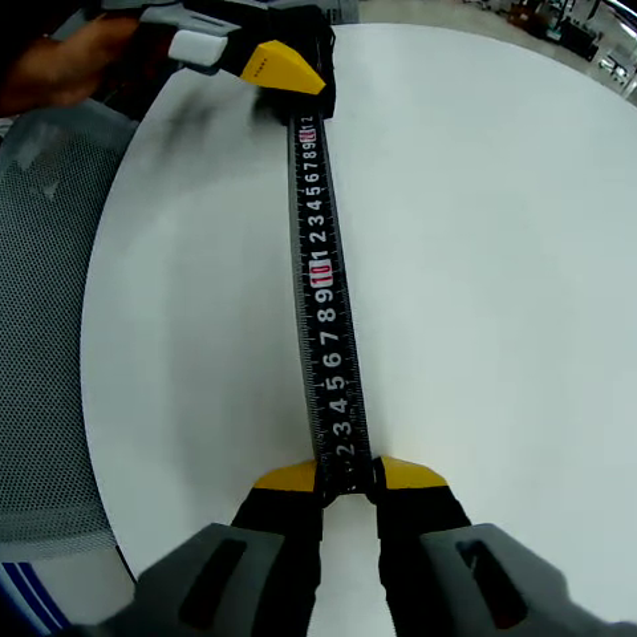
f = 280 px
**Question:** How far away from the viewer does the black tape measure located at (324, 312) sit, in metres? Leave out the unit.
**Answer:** 0.116

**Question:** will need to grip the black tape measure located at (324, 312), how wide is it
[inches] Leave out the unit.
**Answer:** 0.8

